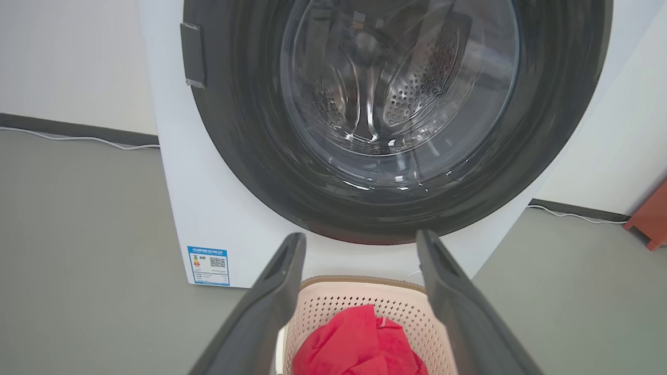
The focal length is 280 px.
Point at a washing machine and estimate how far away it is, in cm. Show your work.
Location: (369, 118)
Edges: (160, 143), (565, 143)
Apparent size = 565 − 160 = 405 px
Real size ≈ 57.0 cm
Distance from the camera = focal length × real size ÷ apparent size = 280 × 57.0 ÷ 405 = 39.4 cm
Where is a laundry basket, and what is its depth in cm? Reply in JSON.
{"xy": [331, 294], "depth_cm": 52.4}
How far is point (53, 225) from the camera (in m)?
0.616
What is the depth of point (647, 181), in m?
1.167
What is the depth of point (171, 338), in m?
0.497
